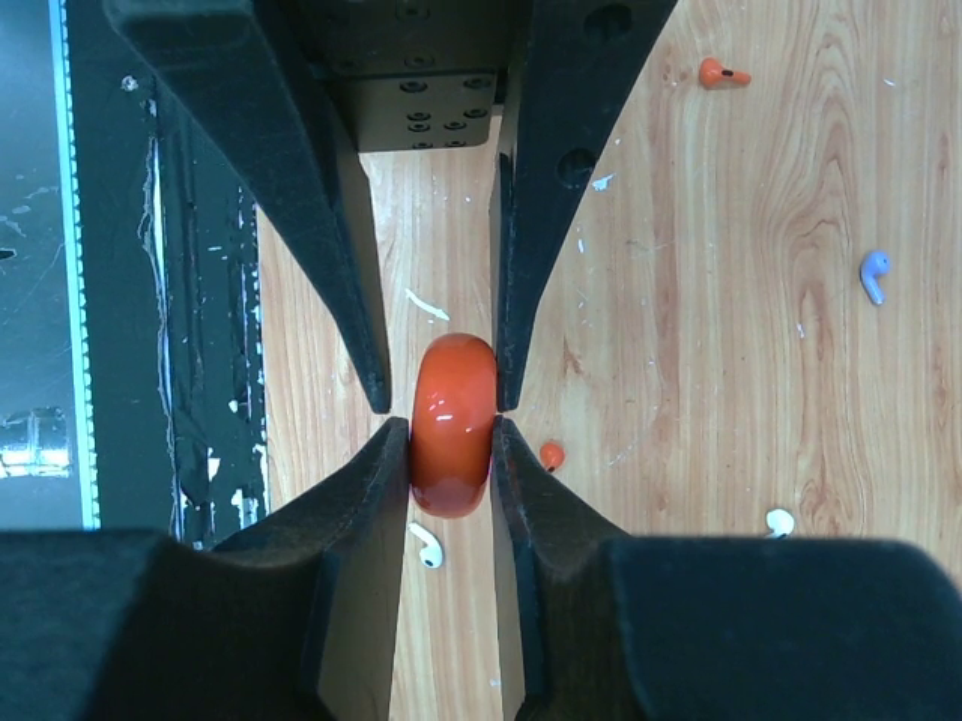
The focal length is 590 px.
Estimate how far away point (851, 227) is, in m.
0.37
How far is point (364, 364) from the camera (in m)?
0.15
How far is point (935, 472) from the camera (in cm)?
37.7
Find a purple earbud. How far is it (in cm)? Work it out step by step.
Pixel: (877, 263)
Endpoints: (874, 251), (874, 304)
Apparent span = 304 - 251 = 53 px
Real span: about 3.3 cm
Distance = focal length * real span / apparent span = 590 * 3.3 / 53 = 36.7 cm
